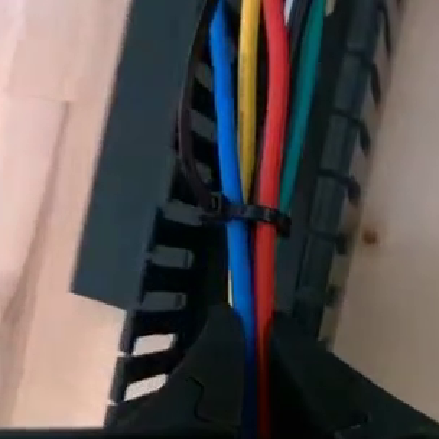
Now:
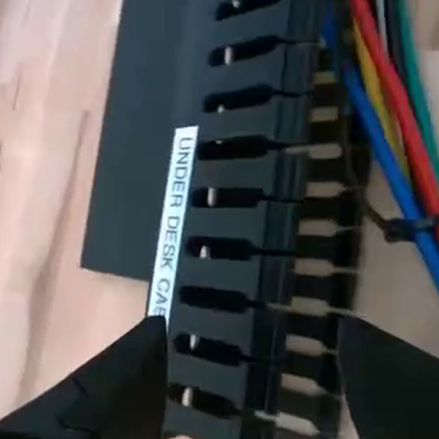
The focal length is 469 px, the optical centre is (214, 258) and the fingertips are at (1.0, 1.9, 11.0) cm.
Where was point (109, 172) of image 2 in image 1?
[109, 186]
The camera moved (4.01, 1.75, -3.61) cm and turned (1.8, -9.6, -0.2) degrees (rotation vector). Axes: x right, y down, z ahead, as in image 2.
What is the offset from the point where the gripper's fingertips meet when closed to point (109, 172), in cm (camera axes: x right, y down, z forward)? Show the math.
In image 1: (109, 186)
Lens distortion: small
With the camera's turn undone = (109, 186) rotated by (-1.8, 9.6, 0.2) degrees = (190, 202)
Shift in x = 190 - 109 = 81 px
Pixels from centre = 190 - 214 = -24 px
Depth = (focal length · move right - pixels from centre · move ahead) / shift = (469 · 4.01 - (-24) · (-3.61)) / 81 = (1880.69 - 86.64) / 81 = 1794.05 / 81 = 22.1 cm
Right of the camera = (x - centre x) · depth / focal length = (109 - 214) · 22.1 / 469 = -4.9 cm
Down from the camera = (y - centre y) · depth / focal length = (172 - 258) · 22.1 / 469 = -4.1 cm
From the fingertips = (right, down, depth) - fingertips = (-4.9, -4.1, 22.1) - (1.0, 1.9, 11.0) = (-5.9, -6.0, 11.1) cm
Would the fingertips close on that exact spot? no
